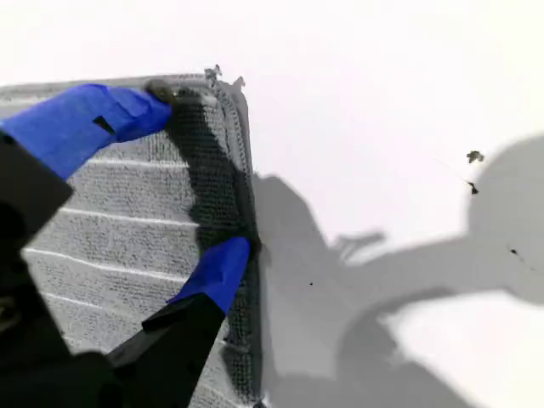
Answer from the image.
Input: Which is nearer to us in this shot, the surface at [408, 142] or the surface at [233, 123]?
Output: That would be the surface at [408, 142].
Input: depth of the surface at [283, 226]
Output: 5.5 in, roughly.
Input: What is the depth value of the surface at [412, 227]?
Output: Approximately 4.6 in.
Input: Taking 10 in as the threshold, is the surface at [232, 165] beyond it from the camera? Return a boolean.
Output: false
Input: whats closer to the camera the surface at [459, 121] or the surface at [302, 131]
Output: The surface at [459, 121] is the nearer one.
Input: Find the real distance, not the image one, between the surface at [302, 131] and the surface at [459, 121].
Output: Around 1.9 in, point to point.
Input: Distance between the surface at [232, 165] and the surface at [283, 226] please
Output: Looks like 1.2 in.
